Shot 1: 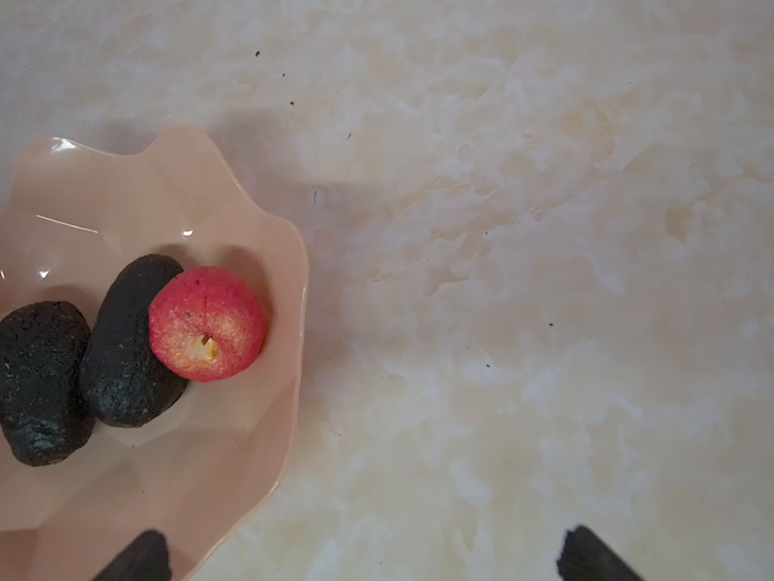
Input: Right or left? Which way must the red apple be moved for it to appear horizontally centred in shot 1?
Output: right
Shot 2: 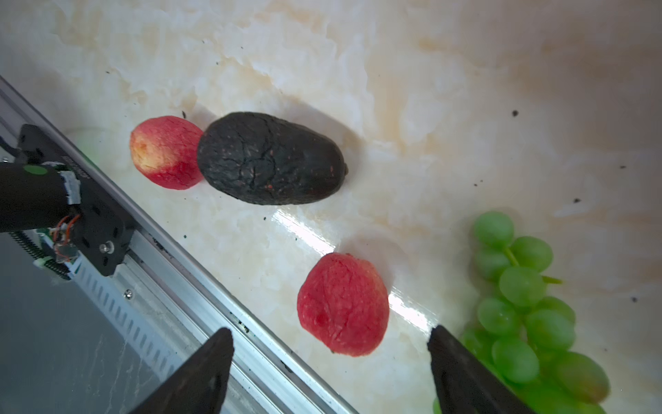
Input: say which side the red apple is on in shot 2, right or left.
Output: left
